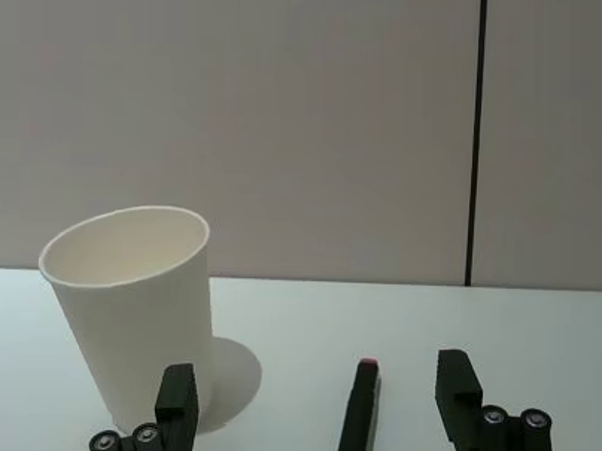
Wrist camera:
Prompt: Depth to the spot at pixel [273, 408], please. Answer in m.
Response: 0.355 m.

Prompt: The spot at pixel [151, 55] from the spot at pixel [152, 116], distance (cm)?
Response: 4.6 cm.

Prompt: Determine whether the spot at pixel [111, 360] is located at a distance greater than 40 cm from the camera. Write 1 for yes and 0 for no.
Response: 0

